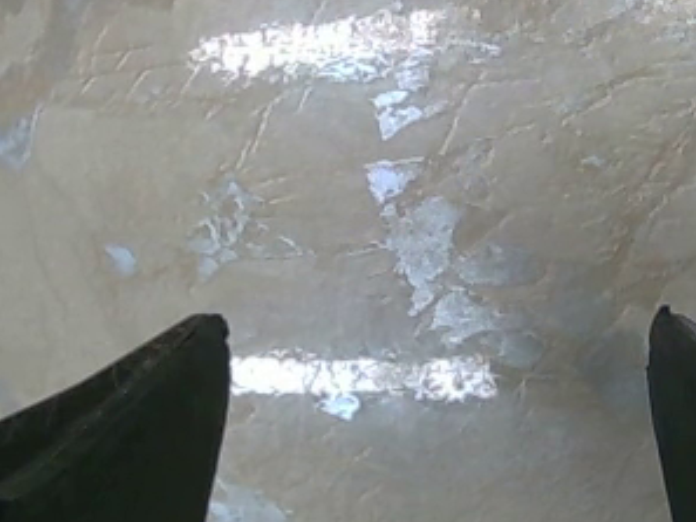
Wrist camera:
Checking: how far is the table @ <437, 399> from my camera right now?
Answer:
Approximately 208 mm.
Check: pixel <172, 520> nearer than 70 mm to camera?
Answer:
no
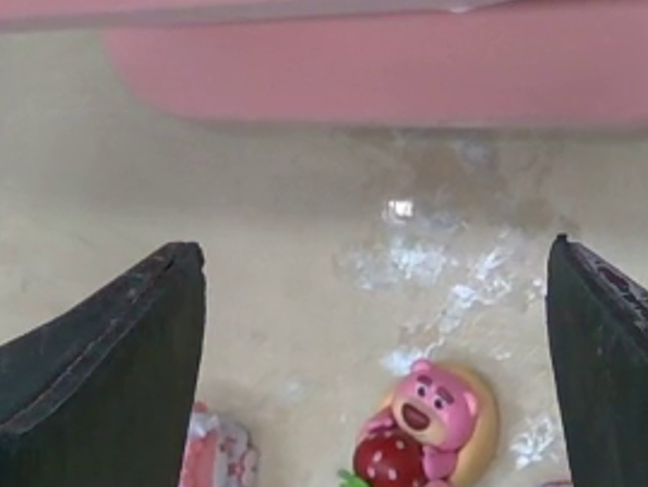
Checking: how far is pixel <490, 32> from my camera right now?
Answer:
Approximately 412 mm.
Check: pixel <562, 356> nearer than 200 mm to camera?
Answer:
yes
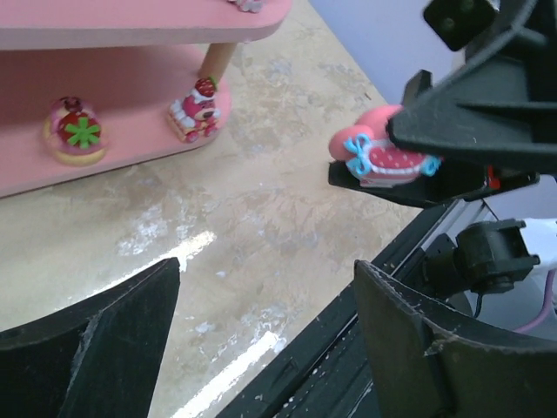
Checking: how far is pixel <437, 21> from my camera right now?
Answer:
Approximately 237 mm.
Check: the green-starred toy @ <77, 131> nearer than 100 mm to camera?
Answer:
no
